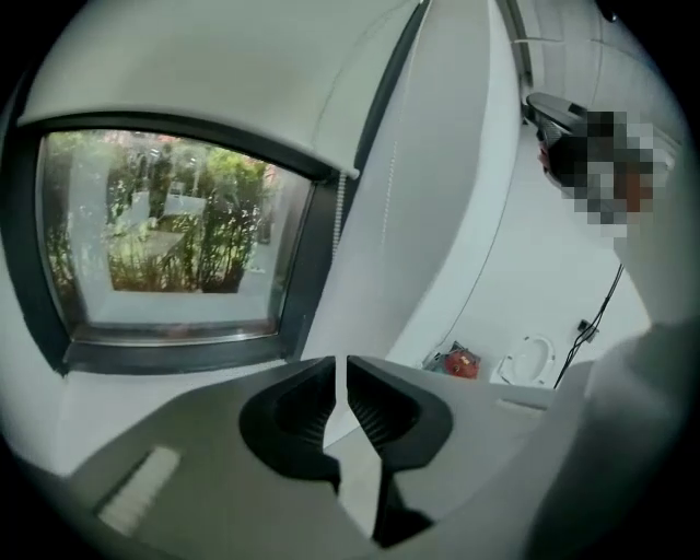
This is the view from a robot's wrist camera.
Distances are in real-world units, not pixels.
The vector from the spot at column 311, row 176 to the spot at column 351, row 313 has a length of 0.34 m.
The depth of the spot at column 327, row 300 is 0.43 m.
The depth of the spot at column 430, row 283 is 0.24 m.
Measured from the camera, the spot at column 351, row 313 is 0.37 m away.
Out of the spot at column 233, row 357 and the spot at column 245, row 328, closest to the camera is the spot at column 233, row 357.
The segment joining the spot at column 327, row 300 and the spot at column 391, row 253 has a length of 0.22 m.
